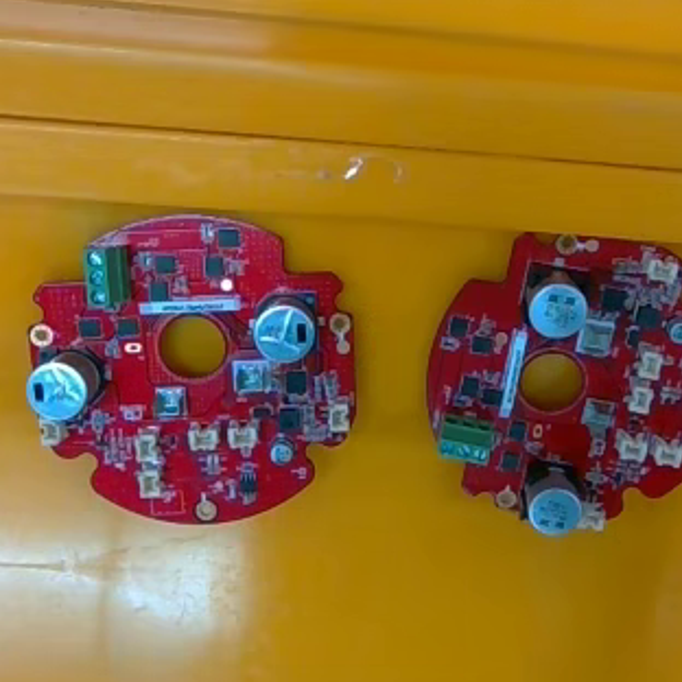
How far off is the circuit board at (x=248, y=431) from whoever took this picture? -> 253 millimetres
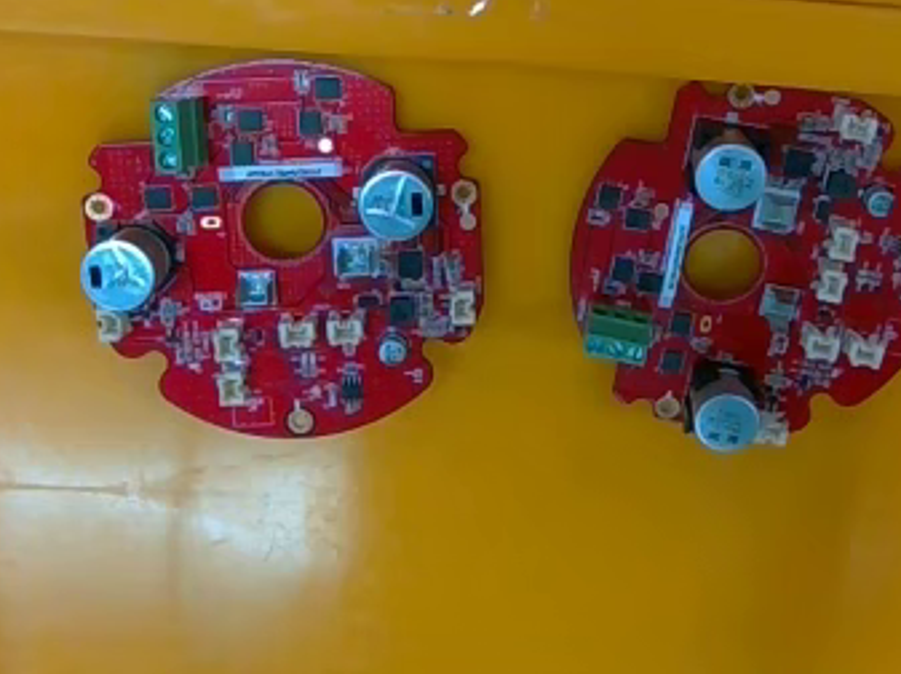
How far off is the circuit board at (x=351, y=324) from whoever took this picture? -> 249 millimetres
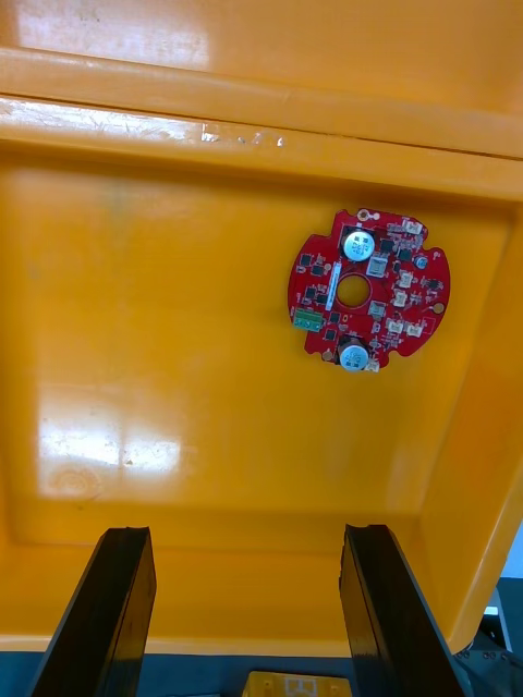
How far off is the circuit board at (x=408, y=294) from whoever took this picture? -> 243 millimetres
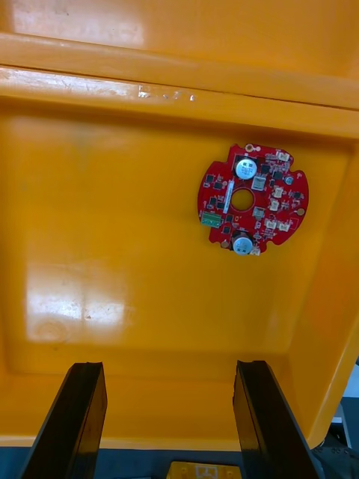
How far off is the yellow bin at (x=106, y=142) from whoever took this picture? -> 233 millimetres
